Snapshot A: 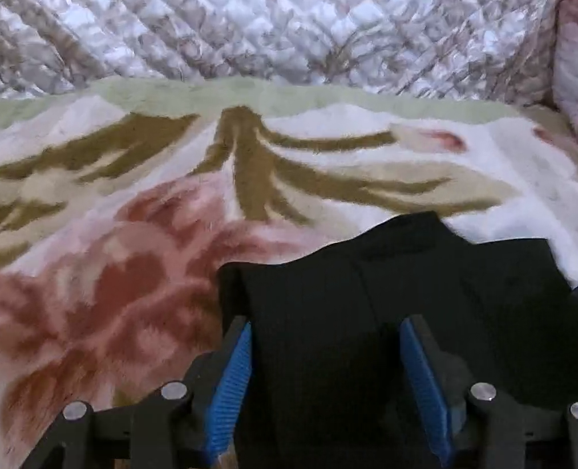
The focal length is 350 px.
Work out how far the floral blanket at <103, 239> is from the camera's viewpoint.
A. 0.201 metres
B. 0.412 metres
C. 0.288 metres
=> A.
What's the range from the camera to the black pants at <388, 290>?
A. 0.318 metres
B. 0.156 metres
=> B.
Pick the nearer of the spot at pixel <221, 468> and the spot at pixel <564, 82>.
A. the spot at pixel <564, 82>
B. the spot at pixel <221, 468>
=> B.
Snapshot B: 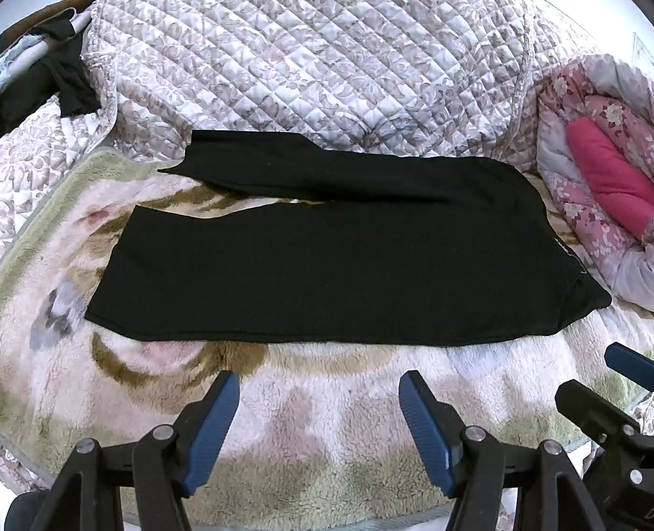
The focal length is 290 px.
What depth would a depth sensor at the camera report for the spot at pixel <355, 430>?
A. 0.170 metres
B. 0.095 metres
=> A.
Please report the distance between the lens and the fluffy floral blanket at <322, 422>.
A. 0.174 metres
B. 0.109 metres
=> A.
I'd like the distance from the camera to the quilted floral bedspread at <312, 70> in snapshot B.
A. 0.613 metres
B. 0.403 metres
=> B.
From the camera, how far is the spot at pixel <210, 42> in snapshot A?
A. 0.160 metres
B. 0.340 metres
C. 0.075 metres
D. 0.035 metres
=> B.
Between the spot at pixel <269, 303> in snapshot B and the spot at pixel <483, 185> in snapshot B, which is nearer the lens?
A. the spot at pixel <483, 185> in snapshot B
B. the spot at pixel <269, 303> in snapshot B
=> B.
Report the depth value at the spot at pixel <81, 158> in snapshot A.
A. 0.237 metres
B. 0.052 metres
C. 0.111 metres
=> A.
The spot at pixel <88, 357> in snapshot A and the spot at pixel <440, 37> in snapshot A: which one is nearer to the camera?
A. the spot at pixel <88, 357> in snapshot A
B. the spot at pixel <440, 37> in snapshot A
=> A.
